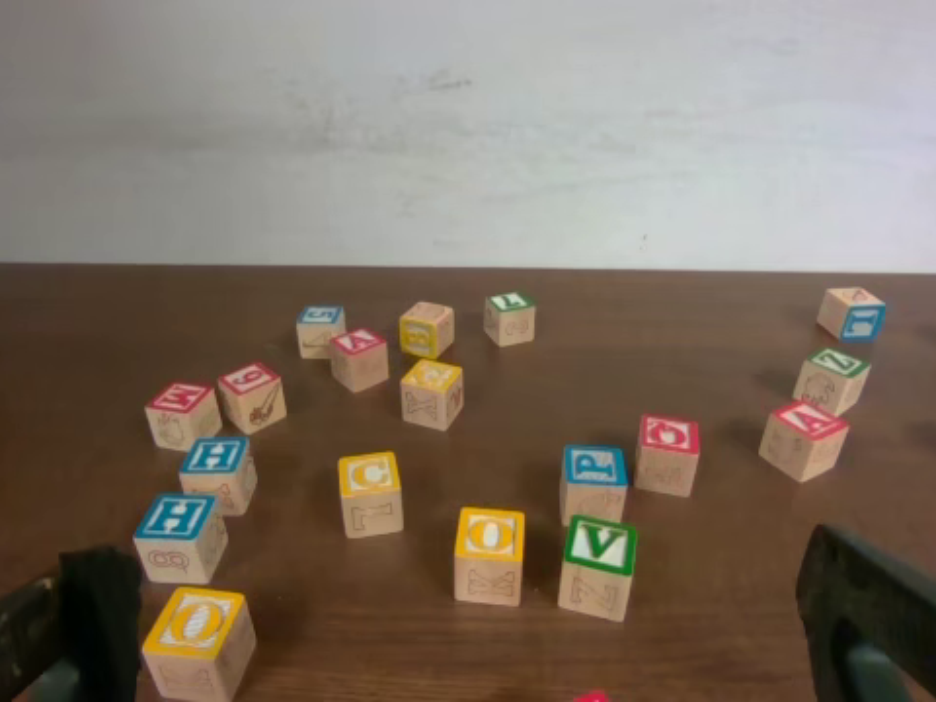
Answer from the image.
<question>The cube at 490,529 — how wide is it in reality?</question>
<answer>3.0 cm</answer>
